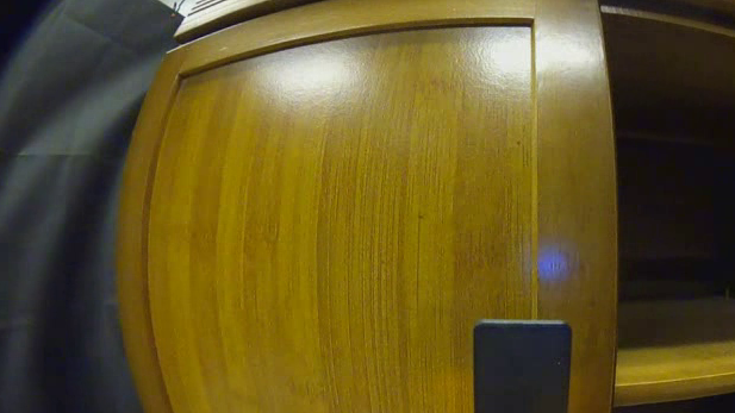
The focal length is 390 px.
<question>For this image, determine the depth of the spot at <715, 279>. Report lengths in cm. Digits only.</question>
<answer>34.1</answer>
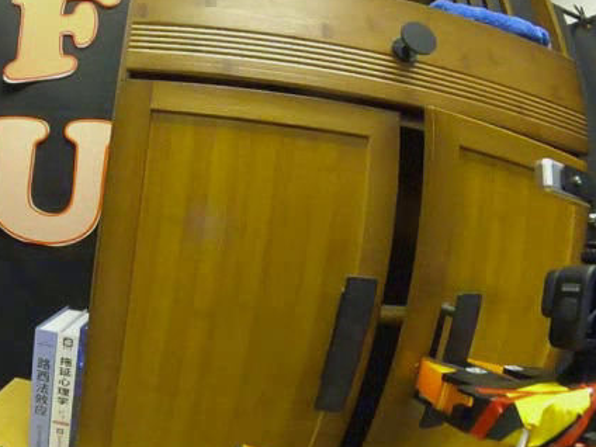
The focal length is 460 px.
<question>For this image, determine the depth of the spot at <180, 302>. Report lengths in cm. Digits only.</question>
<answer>40.1</answer>
